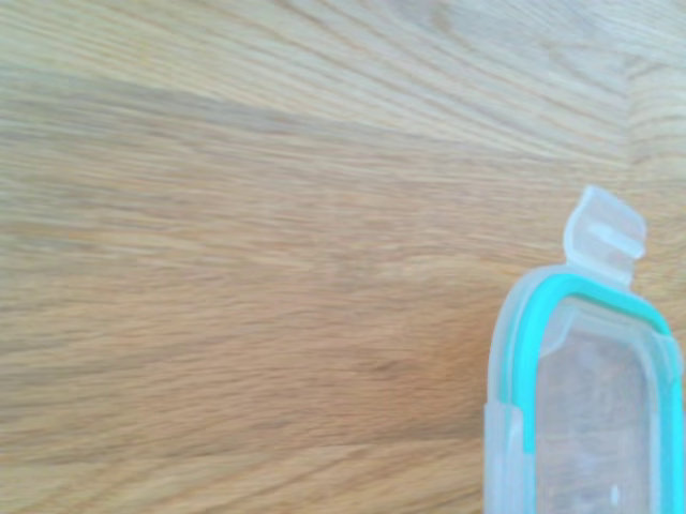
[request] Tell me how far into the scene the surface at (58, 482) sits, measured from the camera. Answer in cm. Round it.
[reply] 16 cm.
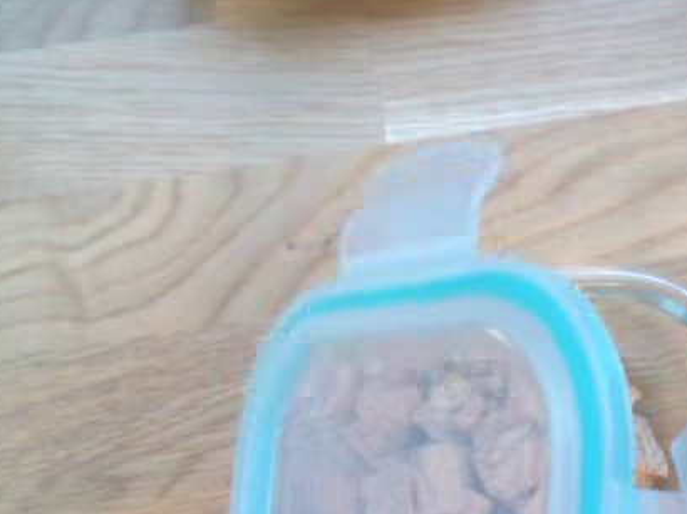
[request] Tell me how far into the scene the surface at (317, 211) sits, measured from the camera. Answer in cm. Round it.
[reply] 33 cm.
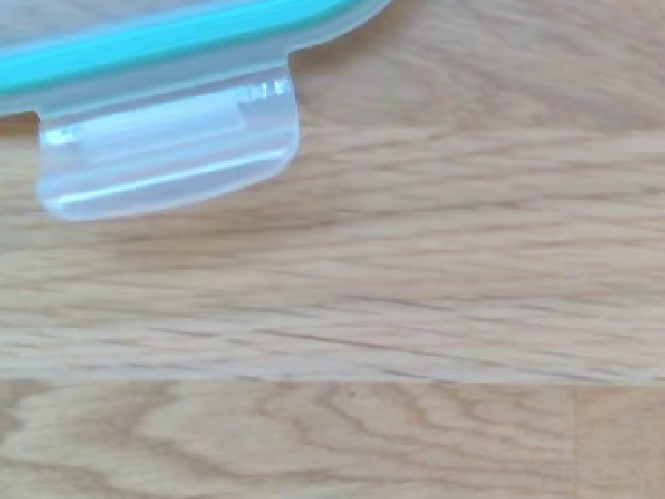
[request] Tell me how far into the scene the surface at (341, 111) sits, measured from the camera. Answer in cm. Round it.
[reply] 22 cm.
